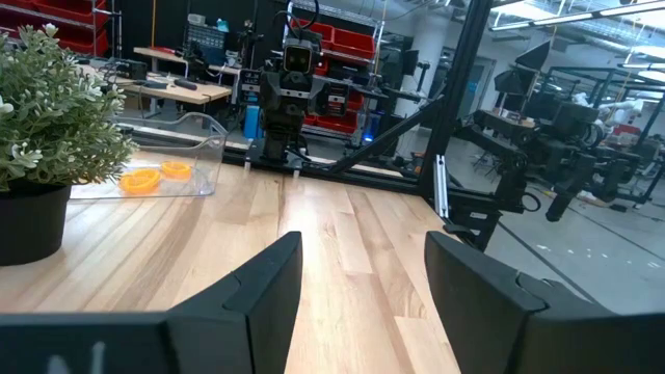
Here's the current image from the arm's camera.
1. Not the pixel distance, the real one: how far is point (x=231, y=150) from point (x=579, y=261)? (in millimeters) Return JSON.
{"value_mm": 3268}
2. How far away does point (x=579, y=261) sit from the point where this was shot? (in millimeters) Return JSON.
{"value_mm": 2912}
3. Straight-line distance, point (x=624, y=179) to point (x=372, y=50)? (in millimeters) Return JSON.
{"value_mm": 3577}
